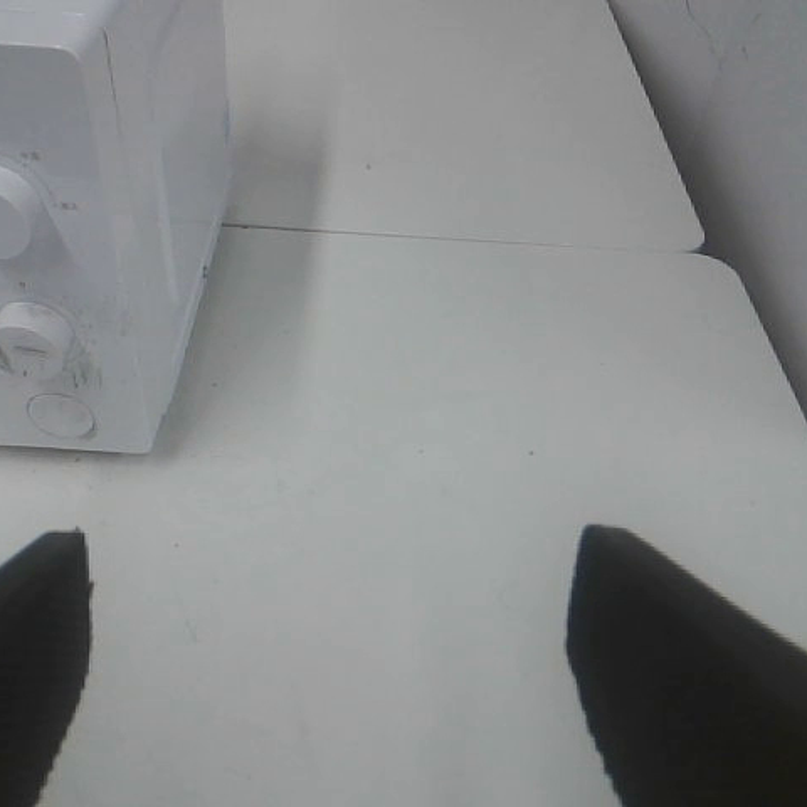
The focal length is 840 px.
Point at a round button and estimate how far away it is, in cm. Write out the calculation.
Position in the image: (59, 416)
Edge pixels: (27, 405), (92, 427)
Apparent size = √((92 - 27)² + (427 - 405)²) = 69 px
True size ≈ 3.6 cm
Depth = focal length × true size / apparent size = 840 × 3.6 / 69 = 43.8 cm
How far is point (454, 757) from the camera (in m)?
0.377
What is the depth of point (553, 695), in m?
0.399
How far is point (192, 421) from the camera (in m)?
0.517
